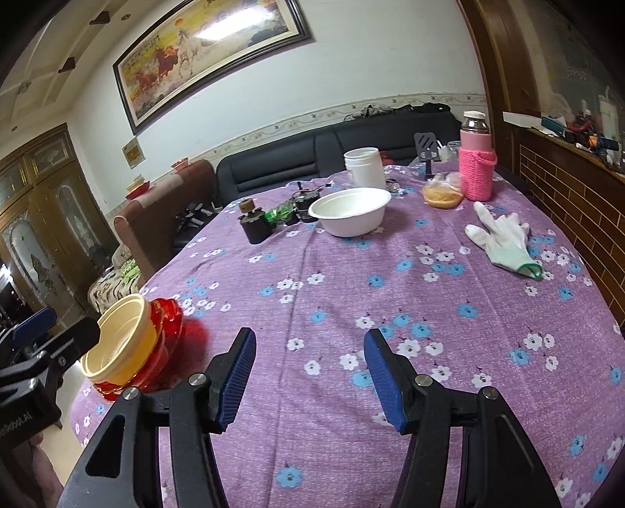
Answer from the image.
The camera sees the point at (327, 379) at a depth of 0.23 m.
The camera sees the point at (337, 66) at a depth of 1.22 m.
The camera sees the point at (262, 169) at a depth of 1.56 m.
The camera sees the point at (122, 189) at a depth of 2.17 m.
The camera sees the point at (329, 110) at a depth of 1.44 m.
The camera sees the point at (338, 368) at a depth of 0.24 m.
The distance between the lens and the point at (208, 332) is 0.33 m.
